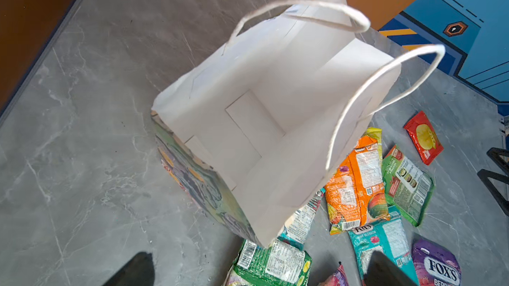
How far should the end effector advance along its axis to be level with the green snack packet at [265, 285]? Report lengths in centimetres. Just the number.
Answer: 16.1
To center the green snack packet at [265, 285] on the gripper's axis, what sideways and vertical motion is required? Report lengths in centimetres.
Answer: right: 0.5 / down: 27.3
